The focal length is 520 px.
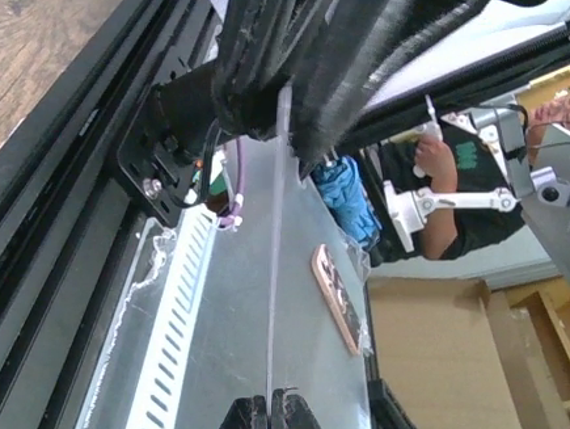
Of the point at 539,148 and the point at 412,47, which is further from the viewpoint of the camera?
the point at 539,148

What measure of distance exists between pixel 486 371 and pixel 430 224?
74.73 inches

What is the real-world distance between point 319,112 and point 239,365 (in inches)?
13.86

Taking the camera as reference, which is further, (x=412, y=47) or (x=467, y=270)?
(x=467, y=270)

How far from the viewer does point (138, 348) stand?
297 mm

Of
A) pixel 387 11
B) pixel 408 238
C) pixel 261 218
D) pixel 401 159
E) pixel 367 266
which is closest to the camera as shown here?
pixel 387 11

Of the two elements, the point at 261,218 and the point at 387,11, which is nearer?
the point at 387,11

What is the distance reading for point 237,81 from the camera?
81 mm

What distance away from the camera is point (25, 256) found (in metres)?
0.250

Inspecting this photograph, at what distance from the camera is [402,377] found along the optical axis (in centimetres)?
310.5

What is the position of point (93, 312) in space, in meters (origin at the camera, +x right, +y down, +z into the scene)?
(-0.106, 0.054, 0.277)

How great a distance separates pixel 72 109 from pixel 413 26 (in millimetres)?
281

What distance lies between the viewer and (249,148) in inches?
23.54

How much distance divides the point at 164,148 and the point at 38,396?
0.688 feet

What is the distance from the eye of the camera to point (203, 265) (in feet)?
1.325

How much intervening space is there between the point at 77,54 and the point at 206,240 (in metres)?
0.169

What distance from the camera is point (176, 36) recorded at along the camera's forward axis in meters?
0.524

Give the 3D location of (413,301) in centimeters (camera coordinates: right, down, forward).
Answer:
(83.5, 56.6, 336.0)

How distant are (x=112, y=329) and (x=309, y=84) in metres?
0.243

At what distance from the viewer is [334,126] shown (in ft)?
0.269

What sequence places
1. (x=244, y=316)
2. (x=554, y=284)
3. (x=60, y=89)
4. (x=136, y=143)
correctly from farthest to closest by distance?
(x=554, y=284), (x=244, y=316), (x=136, y=143), (x=60, y=89)

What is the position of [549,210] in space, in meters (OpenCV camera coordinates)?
(0.444, -0.006, 0.875)

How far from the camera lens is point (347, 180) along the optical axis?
819 millimetres
